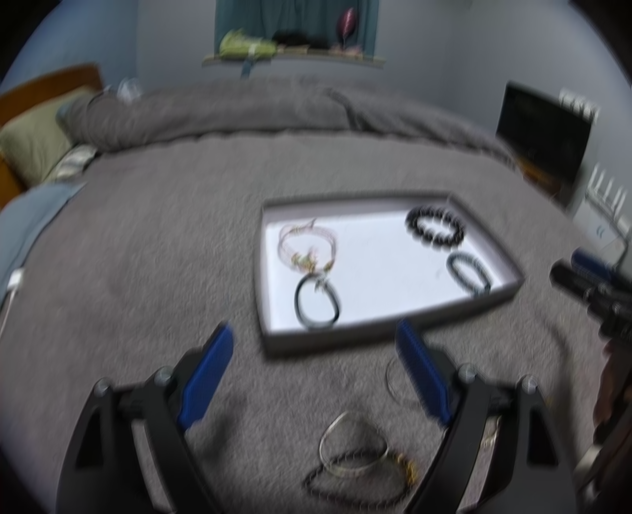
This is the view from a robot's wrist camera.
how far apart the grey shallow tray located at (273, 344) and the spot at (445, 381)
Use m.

0.134 meters

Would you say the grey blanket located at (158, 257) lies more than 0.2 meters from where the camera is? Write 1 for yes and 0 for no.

1

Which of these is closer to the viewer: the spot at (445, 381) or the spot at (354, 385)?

The spot at (445, 381)

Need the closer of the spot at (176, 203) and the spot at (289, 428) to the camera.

The spot at (289, 428)

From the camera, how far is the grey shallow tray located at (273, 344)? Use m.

0.175 meters

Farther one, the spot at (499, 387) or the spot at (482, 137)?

The spot at (482, 137)

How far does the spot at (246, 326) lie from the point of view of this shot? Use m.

0.207 meters

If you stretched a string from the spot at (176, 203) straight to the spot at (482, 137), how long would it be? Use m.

1.005 meters

